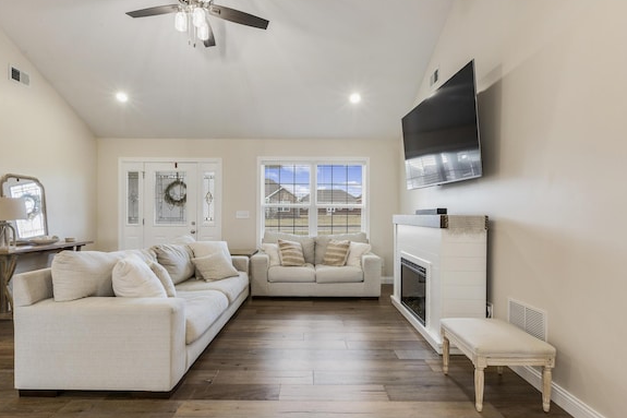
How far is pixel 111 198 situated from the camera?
5.59 m

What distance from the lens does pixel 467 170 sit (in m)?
2.95

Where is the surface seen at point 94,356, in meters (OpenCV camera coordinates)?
(-1.36, 0.91, 2.01)

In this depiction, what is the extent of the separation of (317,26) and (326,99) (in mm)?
1166

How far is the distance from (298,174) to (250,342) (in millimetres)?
3325

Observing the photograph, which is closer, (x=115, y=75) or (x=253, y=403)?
(x=253, y=403)

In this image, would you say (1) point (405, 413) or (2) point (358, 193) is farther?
(2) point (358, 193)

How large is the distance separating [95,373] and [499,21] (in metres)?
3.90

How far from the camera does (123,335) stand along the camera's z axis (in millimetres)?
2017

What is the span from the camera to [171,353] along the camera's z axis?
2036mm

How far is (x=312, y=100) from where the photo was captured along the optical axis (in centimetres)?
488

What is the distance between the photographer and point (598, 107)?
187 cm

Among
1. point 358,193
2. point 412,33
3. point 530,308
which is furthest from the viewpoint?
point 358,193

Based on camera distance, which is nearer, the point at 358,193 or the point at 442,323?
the point at 442,323

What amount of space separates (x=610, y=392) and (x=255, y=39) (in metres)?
4.30

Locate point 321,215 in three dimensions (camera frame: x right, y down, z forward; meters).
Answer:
(0.12, 0.12, 5.77)

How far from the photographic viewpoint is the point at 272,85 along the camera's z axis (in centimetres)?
464

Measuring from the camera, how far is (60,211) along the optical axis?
475 centimetres

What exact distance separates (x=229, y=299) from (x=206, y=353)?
67cm

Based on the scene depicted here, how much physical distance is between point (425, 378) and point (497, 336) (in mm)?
608

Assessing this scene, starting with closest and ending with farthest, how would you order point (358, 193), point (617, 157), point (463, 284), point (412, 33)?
1. point (617, 157)
2. point (463, 284)
3. point (412, 33)
4. point (358, 193)

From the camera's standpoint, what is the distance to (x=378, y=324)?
3.54 m

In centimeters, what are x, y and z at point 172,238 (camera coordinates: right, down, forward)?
(-240, 50, 560)
